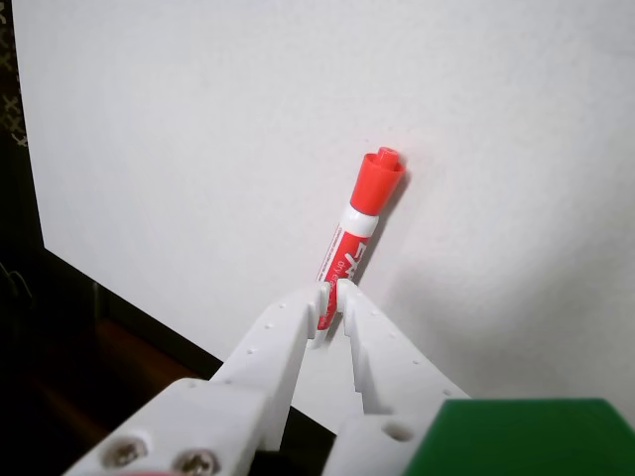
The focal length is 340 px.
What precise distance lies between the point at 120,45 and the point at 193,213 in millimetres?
107

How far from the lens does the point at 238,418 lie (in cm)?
6.8

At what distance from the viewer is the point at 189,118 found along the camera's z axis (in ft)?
0.66

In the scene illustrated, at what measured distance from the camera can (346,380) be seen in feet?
0.71

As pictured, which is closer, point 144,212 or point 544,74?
point 544,74

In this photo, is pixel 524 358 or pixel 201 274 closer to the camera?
pixel 524 358

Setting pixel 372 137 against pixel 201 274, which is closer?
pixel 372 137

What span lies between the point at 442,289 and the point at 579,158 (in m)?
0.08

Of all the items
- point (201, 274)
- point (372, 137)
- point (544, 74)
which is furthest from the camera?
point (201, 274)

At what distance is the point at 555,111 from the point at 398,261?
8.7cm

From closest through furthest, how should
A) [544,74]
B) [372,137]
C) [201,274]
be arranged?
1. [544,74]
2. [372,137]
3. [201,274]

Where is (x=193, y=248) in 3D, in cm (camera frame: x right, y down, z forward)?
(-8.5, 0.4, 24.0)

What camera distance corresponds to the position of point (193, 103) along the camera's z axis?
0.19 m

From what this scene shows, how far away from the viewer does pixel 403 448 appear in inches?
2.40

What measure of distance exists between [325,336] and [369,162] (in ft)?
0.37

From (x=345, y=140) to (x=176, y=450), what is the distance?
0.459 feet

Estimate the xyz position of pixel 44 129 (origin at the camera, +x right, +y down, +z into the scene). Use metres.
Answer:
(-0.220, -0.092, 0.276)

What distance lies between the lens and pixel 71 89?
242mm

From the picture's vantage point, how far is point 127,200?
25.7cm

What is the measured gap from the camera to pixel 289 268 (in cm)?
20.7

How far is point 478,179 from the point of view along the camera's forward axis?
5.75 inches

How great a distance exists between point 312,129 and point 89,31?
0.547ft

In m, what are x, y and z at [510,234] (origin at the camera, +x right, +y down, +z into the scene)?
(0.082, -0.004, 0.147)
